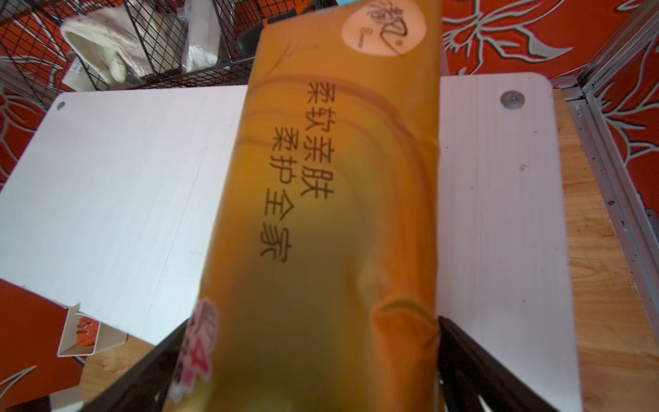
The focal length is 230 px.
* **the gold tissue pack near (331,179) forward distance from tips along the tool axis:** 0.006 m
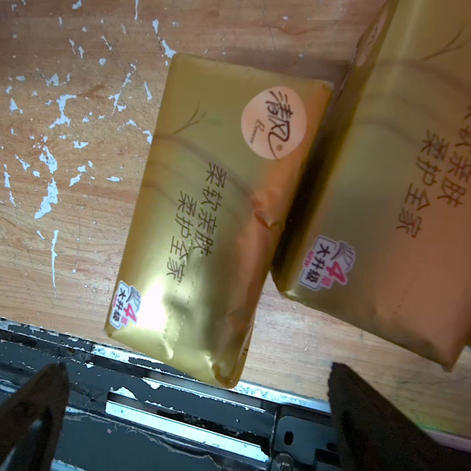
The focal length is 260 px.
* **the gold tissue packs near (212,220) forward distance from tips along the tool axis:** 0.056 m
